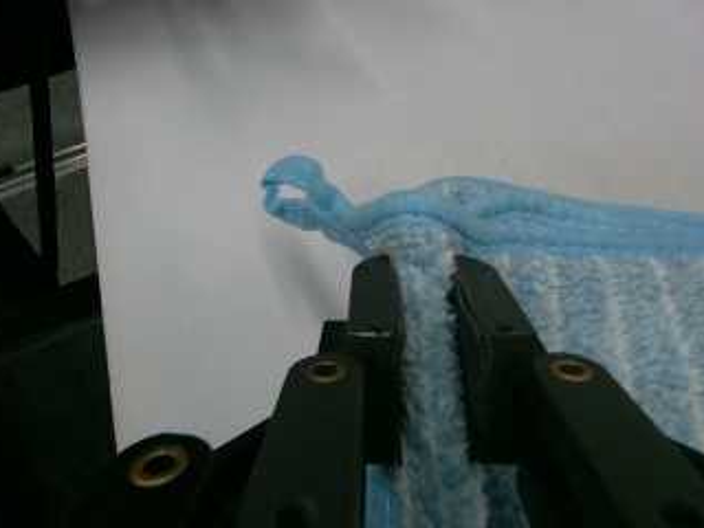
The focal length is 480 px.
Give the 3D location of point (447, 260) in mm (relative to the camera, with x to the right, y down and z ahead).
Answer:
(20, -1, 100)

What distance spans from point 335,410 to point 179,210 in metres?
0.143

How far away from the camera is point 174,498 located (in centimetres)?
5.2

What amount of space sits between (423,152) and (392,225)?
81 millimetres

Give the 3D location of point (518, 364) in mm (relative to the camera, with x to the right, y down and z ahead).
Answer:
(25, 15, 71)

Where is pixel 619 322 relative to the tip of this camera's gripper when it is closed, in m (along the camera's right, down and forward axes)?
(0.051, 0.008, 0.003)

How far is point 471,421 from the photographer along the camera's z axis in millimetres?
77

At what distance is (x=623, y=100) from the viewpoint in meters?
0.181

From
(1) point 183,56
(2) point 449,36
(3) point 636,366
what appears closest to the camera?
(3) point 636,366

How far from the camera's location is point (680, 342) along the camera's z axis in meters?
0.107

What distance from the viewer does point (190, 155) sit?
19.9 cm

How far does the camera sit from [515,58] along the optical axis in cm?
20.4

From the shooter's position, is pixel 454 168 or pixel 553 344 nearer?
pixel 553 344

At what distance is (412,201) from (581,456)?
0.072 metres

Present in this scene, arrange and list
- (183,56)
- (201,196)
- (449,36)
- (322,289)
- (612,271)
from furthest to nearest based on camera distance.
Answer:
(183,56) > (449,36) > (201,196) > (322,289) > (612,271)

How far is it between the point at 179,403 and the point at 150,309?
3.6cm

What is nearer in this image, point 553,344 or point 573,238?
point 553,344

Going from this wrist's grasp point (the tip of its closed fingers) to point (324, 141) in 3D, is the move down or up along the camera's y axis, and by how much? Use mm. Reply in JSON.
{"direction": "up", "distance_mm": 55}

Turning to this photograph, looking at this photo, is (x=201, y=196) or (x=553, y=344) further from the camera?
(x=201, y=196)

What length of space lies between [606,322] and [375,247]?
0.062 metres

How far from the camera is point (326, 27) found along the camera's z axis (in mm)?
237

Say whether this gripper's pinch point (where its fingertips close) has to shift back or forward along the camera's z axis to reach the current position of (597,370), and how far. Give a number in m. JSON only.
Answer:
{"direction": "back", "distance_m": 0.046}

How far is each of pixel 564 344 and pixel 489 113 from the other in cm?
10.9

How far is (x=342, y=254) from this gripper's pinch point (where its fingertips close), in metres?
0.054

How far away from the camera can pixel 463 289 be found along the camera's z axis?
88 mm

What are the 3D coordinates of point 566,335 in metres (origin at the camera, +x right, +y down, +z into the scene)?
(0.053, 0.018, 0.115)

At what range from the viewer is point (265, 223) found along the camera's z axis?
17.3 centimetres
